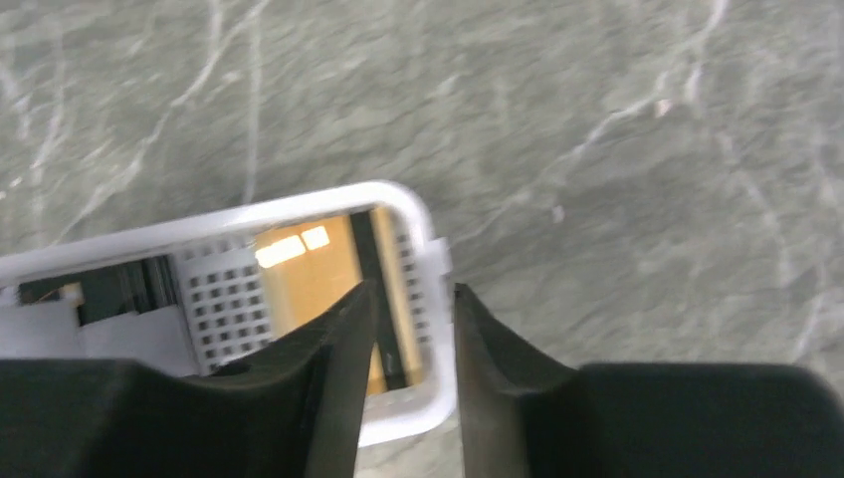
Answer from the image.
<question>Ignoring left-right and up-down, how far ahead of the fingers along the approach axis is the white slotted basket at x=215, y=328 in millimetres?</question>
<answer>23 mm</answer>
<question>Compared with the jaws, is the white slotted basket at x=215, y=328 on the left or the right?</question>
<answer>left</answer>
